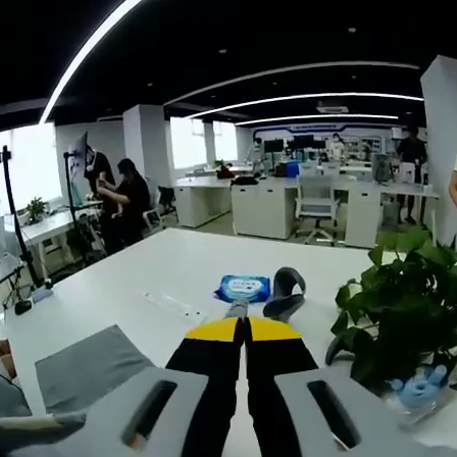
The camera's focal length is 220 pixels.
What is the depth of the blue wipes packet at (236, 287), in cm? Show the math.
Actual span ≈ 16.3 cm
Opposite edges: (218, 287), (269, 289)
Apparent span = √((269 - 218)² + (289 - 287)²) = 51 px
Distance from the camera = focal length · actual span / apparent span = 220 · 16.3 / 51 = 70.3 cm
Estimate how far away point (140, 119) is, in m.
3.846
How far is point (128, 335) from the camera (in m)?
0.493
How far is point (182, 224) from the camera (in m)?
3.688
